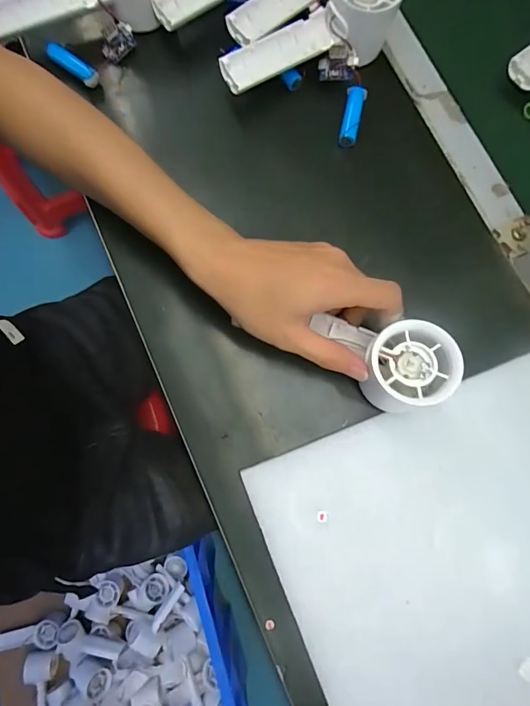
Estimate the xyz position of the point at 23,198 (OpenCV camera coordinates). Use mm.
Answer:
(-612, -392, 959)

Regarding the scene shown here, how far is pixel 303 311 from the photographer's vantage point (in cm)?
26.3

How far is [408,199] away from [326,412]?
20.6 cm

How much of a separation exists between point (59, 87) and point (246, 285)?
0.20 meters

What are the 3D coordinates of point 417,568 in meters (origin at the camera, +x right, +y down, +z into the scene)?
(0.108, 0.154, 0.303)

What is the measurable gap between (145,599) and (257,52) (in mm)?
1040

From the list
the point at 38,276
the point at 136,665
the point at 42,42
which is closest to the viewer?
the point at 42,42

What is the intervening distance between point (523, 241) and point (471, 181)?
68mm

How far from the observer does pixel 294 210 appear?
38.7 centimetres

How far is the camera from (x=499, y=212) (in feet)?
1.17

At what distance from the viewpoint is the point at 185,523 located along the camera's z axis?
0.50 metres

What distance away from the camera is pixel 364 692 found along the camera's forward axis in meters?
0.29

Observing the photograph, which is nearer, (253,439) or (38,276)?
(253,439)

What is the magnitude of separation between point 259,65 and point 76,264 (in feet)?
3.12

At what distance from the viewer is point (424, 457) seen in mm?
319

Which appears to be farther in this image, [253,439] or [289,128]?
[289,128]

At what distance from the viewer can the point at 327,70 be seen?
1.126 feet

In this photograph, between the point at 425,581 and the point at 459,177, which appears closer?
the point at 425,581

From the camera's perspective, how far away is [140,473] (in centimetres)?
47.9

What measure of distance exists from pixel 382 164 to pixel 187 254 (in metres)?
0.21

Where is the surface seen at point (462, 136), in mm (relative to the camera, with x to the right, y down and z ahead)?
(178, -198, 371)

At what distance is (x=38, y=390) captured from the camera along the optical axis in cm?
43.9

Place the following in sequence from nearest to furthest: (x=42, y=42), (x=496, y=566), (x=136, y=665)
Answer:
(x=496, y=566)
(x=42, y=42)
(x=136, y=665)
